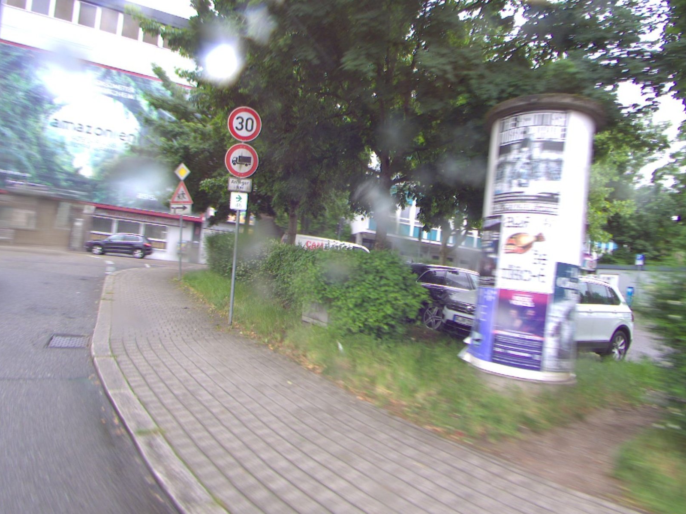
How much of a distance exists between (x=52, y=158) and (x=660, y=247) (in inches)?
2056

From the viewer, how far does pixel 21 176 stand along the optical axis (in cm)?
2994

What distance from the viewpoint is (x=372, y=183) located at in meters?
9.60

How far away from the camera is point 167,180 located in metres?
15.8

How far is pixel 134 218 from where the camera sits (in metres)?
33.1

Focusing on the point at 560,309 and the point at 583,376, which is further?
the point at 583,376

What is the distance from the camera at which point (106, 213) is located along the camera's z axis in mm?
32516

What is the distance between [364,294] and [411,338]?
1.45 m

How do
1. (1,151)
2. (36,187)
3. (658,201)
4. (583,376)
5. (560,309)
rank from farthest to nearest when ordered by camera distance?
1. (658,201)
2. (1,151)
3. (36,187)
4. (583,376)
5. (560,309)

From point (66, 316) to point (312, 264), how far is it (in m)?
4.44

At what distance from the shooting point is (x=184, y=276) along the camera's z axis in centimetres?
1542

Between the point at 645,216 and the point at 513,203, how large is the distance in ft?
115

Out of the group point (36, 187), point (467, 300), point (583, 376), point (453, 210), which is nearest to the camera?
point (583, 376)

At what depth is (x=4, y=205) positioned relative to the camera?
30.6 metres

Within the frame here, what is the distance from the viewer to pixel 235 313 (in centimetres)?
866

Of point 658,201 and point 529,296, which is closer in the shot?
point 529,296

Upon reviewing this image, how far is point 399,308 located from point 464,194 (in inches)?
120

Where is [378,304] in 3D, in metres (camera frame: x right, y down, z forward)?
(0.53, 0.68, 6.21)

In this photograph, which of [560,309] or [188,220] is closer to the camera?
[560,309]

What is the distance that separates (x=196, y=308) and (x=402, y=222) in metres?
32.0

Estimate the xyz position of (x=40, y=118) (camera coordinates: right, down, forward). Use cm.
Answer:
(-2096, -927, 3036)

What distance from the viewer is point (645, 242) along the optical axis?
32511mm

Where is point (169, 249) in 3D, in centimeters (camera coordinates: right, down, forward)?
(-1369, -60, 3399)
